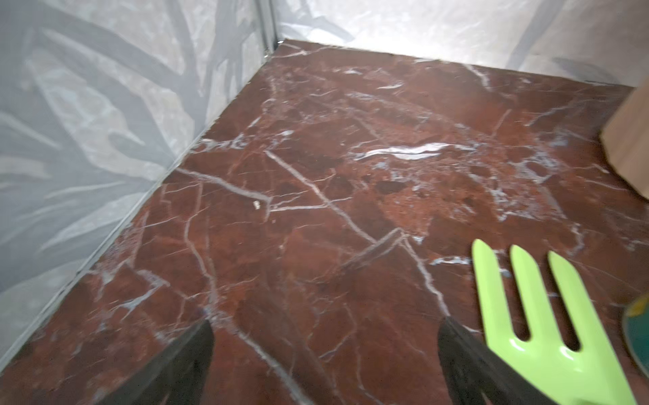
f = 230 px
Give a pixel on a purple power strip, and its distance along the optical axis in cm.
purple power strip not visible
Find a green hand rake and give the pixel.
(548, 365)
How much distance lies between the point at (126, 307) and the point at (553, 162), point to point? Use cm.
38.1
